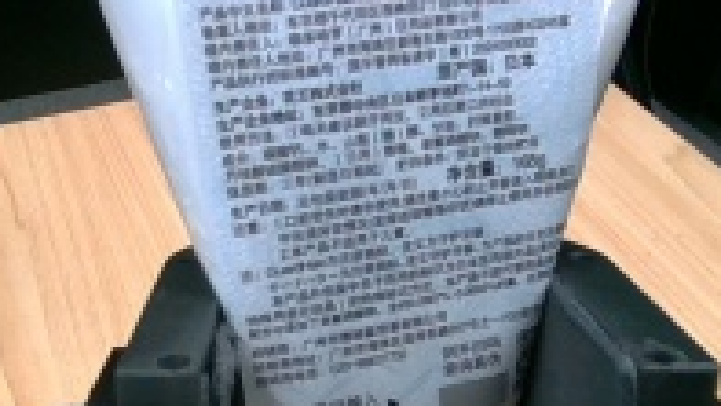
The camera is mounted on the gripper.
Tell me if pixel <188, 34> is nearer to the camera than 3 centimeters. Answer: nope
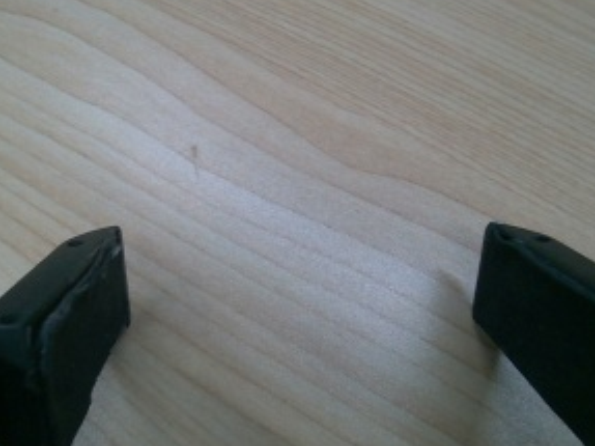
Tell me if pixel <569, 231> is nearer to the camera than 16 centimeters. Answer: yep
